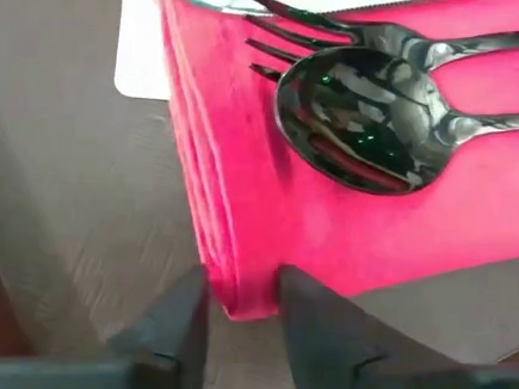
If this photo were cropped to just its right half, would most of the spoon near (369, 123) survive the crop?
yes
Should the operator aim the camera further right or left to push the spoon near (369, 123) out of the frame sooner?
left
